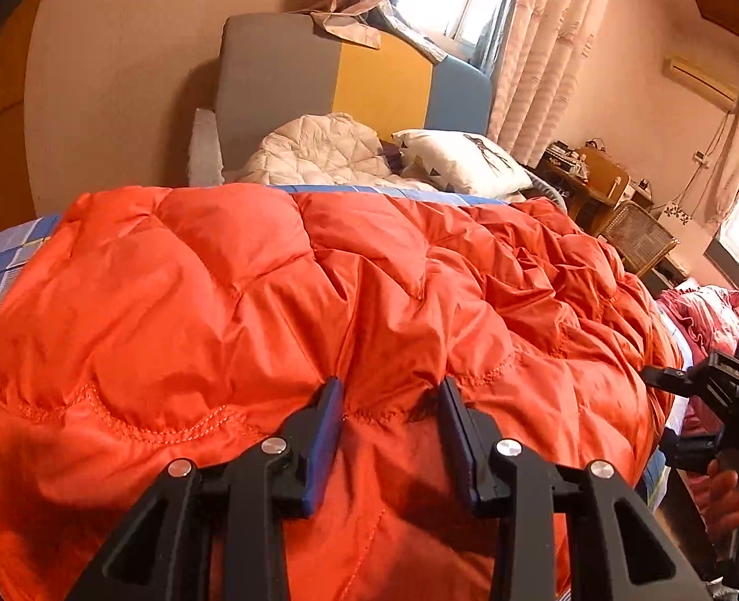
**How distant is the pillow at pixel (460, 161) from the orange quilted coat at pixel (262, 294)?
Options: 864 mm | 458 mm | 243 mm**
864 mm

**The spot at pixel (628, 109) is how far from the spot at pixel (401, 439)?
Options: 1487 mm | 2116 mm | 3011 mm**
3011 mm

**Does the pillow at pixel (460, 161) or the spot at pixel (554, 117) sit farther from the camera?
Options: the pillow at pixel (460, 161) | the spot at pixel (554, 117)**
the spot at pixel (554, 117)

**Estimate depth: the orange quilted coat at pixel (262, 294).
Options: 118 mm | 227 mm | 61 mm**
118 mm

**Which lies at the greater depth: the spot at pixel (431, 315) or the spot at pixel (628, 109)?
Options: the spot at pixel (628, 109) | the spot at pixel (431, 315)**
the spot at pixel (628, 109)

**Please determine how far apart the spot at pixel (415, 91) and the spot at pixel (398, 522) are.
Options: 121 mm | 574 mm | 1253 mm | 263 mm**
1253 mm

**What distance is the spot at pixel (424, 380) from the camera at?
Options: 114 mm | 172 mm | 391 mm | 259 mm**
114 mm

**Tell me if the spot at pixel (398, 522) is beyond 55 mm from the camera.
Options: Yes | No**
Yes

